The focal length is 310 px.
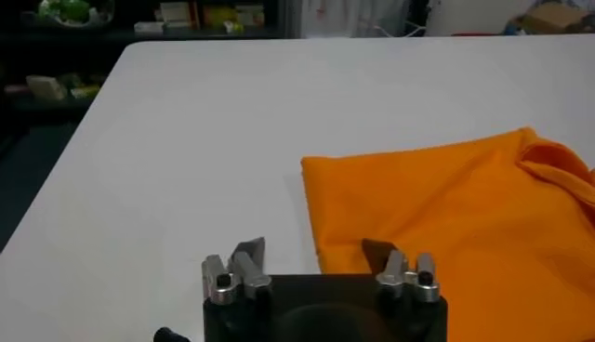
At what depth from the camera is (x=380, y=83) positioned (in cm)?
44.4

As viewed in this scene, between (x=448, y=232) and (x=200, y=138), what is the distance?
0.253 metres

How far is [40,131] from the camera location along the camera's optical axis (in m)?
1.612

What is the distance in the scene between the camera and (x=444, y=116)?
382mm

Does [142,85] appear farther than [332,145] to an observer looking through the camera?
Yes

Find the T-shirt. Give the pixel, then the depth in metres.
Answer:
(465, 213), 0.254 metres

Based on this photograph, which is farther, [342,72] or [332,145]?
[342,72]

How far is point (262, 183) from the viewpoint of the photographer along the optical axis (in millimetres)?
279

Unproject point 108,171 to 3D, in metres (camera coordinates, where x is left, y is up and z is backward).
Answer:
(0.177, 0.002, -0.280)

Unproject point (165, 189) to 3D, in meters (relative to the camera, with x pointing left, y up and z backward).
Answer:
(0.119, -0.013, -0.267)

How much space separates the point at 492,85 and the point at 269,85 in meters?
0.335

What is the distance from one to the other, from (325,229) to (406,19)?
203.4 cm

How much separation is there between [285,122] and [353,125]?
7.9cm

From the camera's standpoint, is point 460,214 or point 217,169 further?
point 217,169

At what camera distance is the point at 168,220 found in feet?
0.794

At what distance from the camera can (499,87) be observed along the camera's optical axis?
452 millimetres

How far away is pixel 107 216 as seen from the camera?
24.2 centimetres

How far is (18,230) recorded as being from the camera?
228 millimetres
